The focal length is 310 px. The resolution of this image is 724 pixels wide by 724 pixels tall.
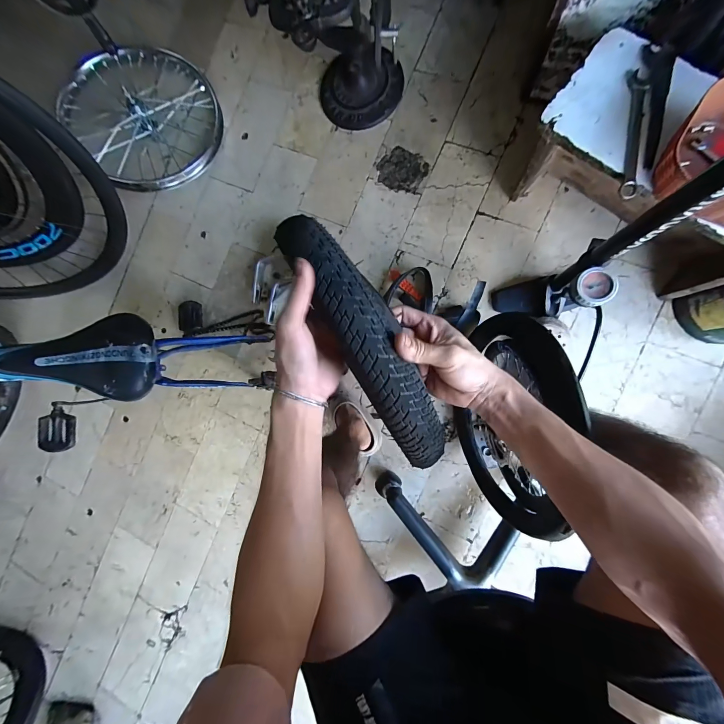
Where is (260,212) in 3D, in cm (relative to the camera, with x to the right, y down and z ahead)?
(-28.2, -41.8, 87.5)

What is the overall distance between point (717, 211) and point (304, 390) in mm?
644

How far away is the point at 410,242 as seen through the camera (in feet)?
2.652

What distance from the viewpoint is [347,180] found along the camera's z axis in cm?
83.7

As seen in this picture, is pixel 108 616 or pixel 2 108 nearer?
pixel 2 108

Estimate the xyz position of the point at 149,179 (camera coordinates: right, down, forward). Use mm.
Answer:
(-579, -499, 856)

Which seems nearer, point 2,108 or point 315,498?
point 315,498

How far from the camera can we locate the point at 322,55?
855mm

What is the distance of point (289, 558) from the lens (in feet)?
0.927

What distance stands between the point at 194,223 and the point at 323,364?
0.844 m

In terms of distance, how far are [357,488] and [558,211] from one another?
83.7cm

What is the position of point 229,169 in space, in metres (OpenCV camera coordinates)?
(-0.378, -0.549, 0.892)

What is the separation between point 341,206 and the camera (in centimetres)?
83.9

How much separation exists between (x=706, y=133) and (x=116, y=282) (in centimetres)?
136.4

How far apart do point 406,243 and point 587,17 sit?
49.1 centimetres

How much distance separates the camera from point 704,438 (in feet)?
2.198

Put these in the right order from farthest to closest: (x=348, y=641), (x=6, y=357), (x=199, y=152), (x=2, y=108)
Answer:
1. (x=199, y=152)
2. (x=2, y=108)
3. (x=6, y=357)
4. (x=348, y=641)

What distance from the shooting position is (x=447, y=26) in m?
0.775

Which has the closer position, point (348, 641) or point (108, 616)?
point (348, 641)

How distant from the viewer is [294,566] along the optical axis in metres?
0.283

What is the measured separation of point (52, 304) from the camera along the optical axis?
94.7cm

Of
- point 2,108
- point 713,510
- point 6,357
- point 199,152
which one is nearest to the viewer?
point 713,510
